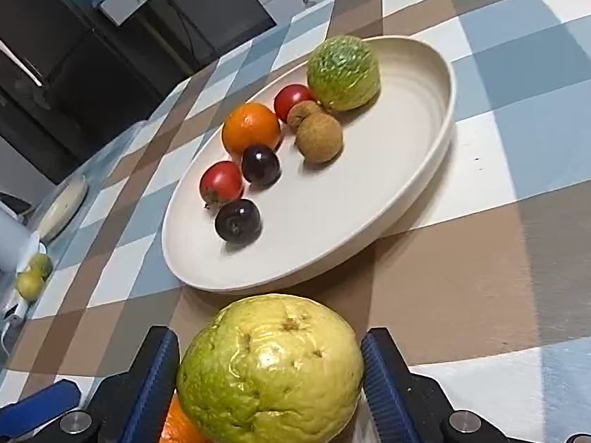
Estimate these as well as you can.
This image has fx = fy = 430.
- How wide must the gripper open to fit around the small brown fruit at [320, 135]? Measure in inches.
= 1.1
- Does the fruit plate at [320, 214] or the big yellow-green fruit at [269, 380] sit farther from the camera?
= fruit plate
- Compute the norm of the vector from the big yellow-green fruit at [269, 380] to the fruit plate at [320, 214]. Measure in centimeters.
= 13.6
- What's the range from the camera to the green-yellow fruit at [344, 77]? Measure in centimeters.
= 23.9
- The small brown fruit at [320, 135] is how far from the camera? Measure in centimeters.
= 23.6
